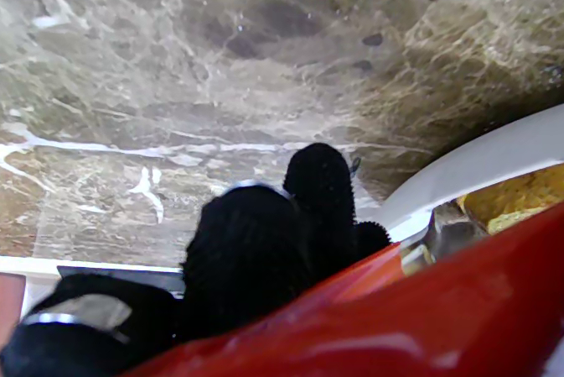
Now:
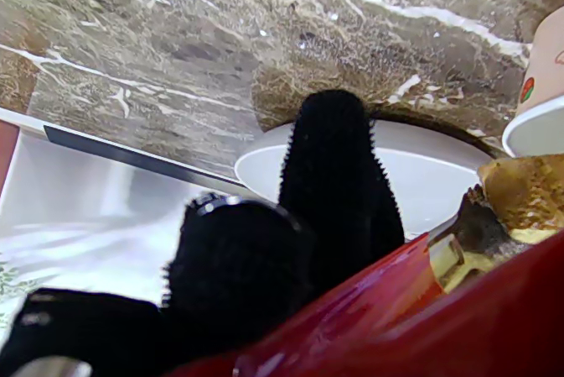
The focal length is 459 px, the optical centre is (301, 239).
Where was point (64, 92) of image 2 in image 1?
[59, 204]
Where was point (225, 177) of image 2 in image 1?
hidden
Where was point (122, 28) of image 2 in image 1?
[121, 3]
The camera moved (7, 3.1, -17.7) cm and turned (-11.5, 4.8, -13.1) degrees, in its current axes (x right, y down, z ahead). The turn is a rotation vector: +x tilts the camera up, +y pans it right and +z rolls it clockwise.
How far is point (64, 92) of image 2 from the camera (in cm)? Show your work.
Same point in image 1: (59, 204)
Lens distortion: small
With the camera's turn undone = (59, 204) rotated by (11.5, -4.8, 13.1) degrees = (21, 40)
Disparity in y = 40 - 92 = -52 px
Pixels from centre = 40 - 239 = -199 px
Depth = (focal length * move down - pixels from centre * move ahead) / disparity = (459 * 3.1 - (-199) * (-17.7)) / (-52) = (1422.9 - 3522.3) / (-52) = -2099.4 / (-52) = 40.4 cm
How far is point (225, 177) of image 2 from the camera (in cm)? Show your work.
Same point in image 1: hidden, so can't triangulate
Estimated depth ~ 60.9 cm
